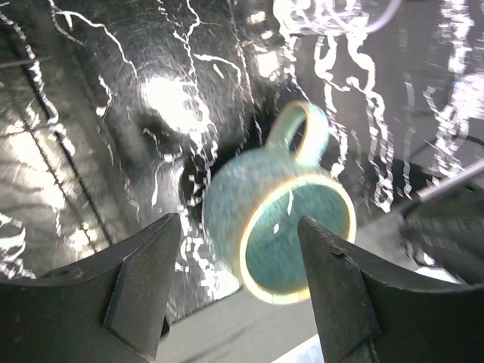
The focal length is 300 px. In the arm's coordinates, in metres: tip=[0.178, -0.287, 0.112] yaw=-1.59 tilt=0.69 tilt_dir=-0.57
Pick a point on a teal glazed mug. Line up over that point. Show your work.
Teal glazed mug: at (271, 185)
Where the gripper would land: (189, 172)
Offset right in the image ~ 0.032 m
Offset up in the image ~ 0.009 m (measured in the arm's xy plane; from this camera angle, the point appears below the landing spot)
Image right, in the arm's axes = (cos(yaw), sin(yaw)) = (cos(-1.59), sin(-1.59)) = (-0.019, -1.000)
Image up, in the arm's axes = (-sin(yaw), cos(yaw)) = (1.000, -0.019)
Move = offset right * image right + offset up * image up = 0.032 * (-0.019, -1.000) + 0.009 * (1.000, -0.019) = (0.008, -0.032) m
New position = tip + move = (0.178, -0.287) + (0.008, -0.032) = (0.186, -0.319) m
Length of the move = sqrt(0.008**2 + (-0.032)**2) = 0.033 m
Already lined up (within 0.02 m)? 0.033 >= 0.02, so no
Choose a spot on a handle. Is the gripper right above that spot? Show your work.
Handle: at (298, 111)
Where the gripper would land: (189, 172)
Offset right in the image ~ 0.069 m
Offset up in the image ~ 0.050 m
Image right, in the arm's axes = (cos(yaw), sin(yaw)) = (cos(-1.59), sin(-1.59)) = (-0.019, -1.000)
Image up, in the arm's axes = (-sin(yaw), cos(yaw)) = (1.000, -0.019)
Move = offset right * image right + offset up * image up = 0.069 * (-0.019, -1.000) + 0.050 * (1.000, -0.019) = (0.049, -0.070) m
New position = tip + move = (0.178, -0.287) + (0.049, -0.070) = (0.227, -0.357) m
Length of the move = sqrt(0.049**2 + (-0.070)**2) = 0.085 m
Lined up (within 0.02 m)? 0.085 >= 0.02, so no
